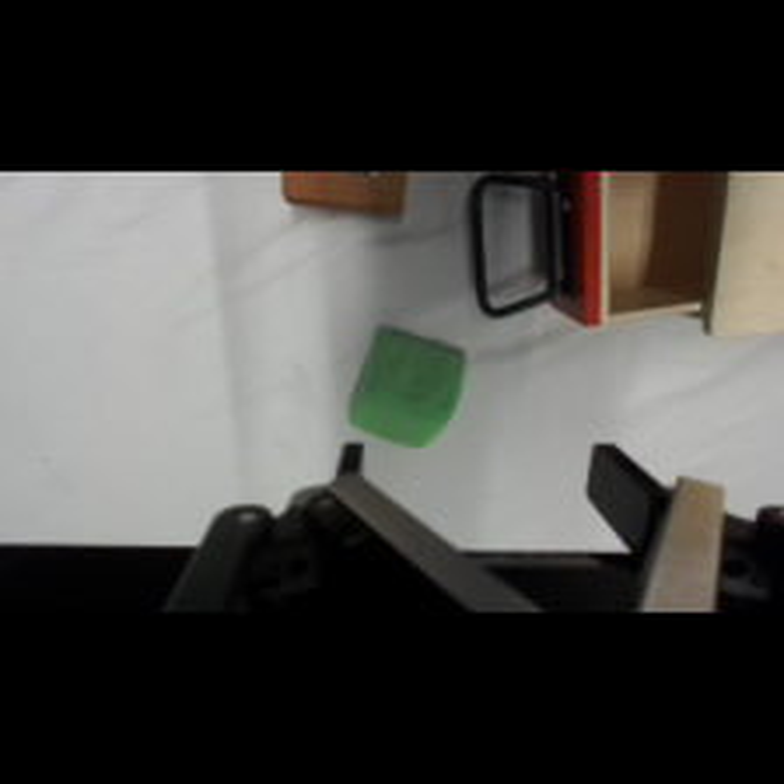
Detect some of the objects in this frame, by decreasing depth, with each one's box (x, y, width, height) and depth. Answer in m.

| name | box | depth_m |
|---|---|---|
| green block | [350, 329, 116, 119] | 0.359 |
| wooden drawer box | [560, 172, 224, 164] | 0.347 |

